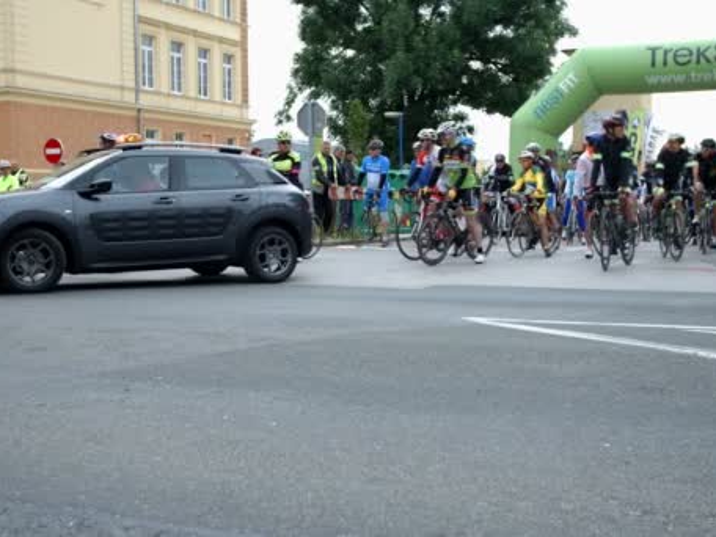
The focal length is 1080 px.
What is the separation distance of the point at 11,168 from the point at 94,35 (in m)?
26.1

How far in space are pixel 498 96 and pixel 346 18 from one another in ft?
26.8

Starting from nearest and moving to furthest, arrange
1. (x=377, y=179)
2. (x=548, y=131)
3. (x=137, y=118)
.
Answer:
(x=377, y=179)
(x=548, y=131)
(x=137, y=118)

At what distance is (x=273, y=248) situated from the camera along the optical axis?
13.3 meters

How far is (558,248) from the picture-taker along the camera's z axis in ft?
64.4

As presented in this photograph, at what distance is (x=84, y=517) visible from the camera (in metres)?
3.76

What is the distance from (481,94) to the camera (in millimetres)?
50817

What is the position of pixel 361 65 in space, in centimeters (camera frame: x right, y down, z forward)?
(18, -917, 4858)

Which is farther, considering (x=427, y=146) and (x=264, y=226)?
(x=427, y=146)

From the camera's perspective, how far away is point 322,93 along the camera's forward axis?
166 ft

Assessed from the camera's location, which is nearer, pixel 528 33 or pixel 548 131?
pixel 548 131

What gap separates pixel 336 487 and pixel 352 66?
45858mm

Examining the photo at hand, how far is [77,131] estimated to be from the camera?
4287cm

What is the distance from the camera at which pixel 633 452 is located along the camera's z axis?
4.63m

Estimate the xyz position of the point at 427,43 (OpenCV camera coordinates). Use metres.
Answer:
(3.05, -9.83, 47.07)

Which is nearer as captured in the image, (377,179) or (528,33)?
(377,179)

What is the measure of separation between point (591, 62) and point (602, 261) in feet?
42.7

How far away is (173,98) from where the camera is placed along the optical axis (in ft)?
160

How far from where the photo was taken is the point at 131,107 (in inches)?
1800

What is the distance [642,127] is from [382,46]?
667 inches

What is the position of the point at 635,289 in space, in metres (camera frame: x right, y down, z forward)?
(3.02, 0.23, 11.81)

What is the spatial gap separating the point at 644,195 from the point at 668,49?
3.50m

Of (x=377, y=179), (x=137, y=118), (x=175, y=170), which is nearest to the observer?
(x=175, y=170)
